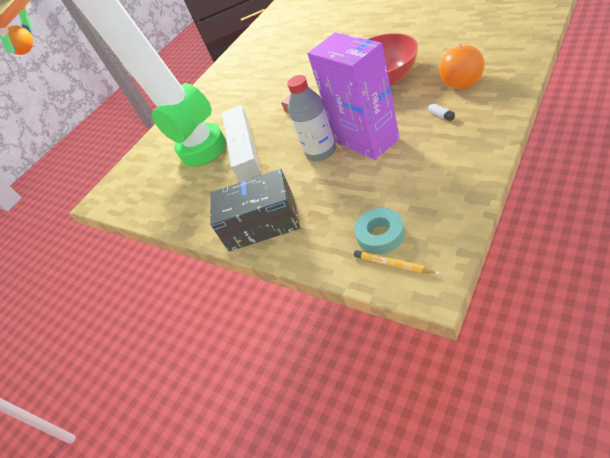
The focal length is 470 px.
Query: Between the spot at pixel (123, 424) and the plug at (441, 112), what's closest to the camera?
Result: the plug at (441, 112)
Query: Give me the depth of the box at (240, 144). Report lengths in inches. A rough figure will do.
Result: 32 in
Query: At what distance from the camera does the spot at pixel (242, 131) appear, in inches? A rough figure will do.
Result: 33 in
Query: how far is the plug at (441, 112) from the box at (240, 144) in real life
Report lengths in inches. A rough figure will do.
Result: 14 in
Query: Tell me how far into the scene the spot at pixel (412, 90) sits, measured from the camera. Report lengths in inches. A rough figure will do.
Result: 33 in
Query: Estimate depth: the spot at pixel (499, 257). Report lengths in inches. A rough figure will do.
Result: 59 in
